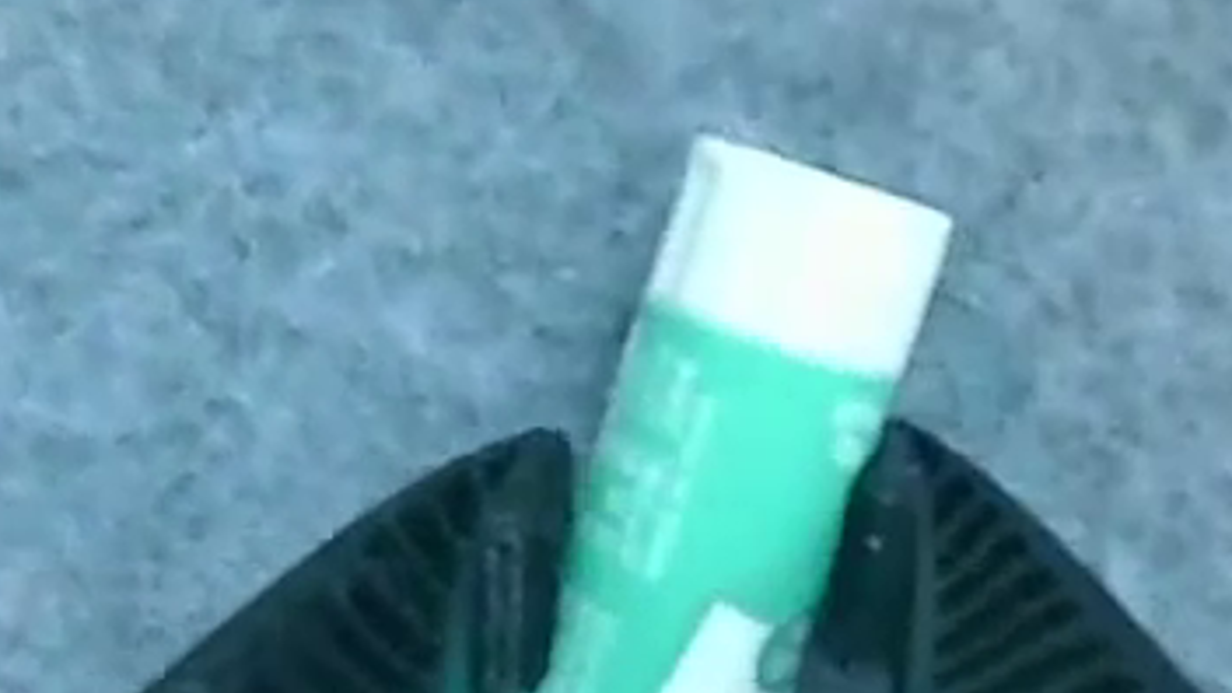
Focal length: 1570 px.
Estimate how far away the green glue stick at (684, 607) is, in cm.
11.5
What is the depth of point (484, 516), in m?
0.110
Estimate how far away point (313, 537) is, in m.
0.132
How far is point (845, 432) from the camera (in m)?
0.111
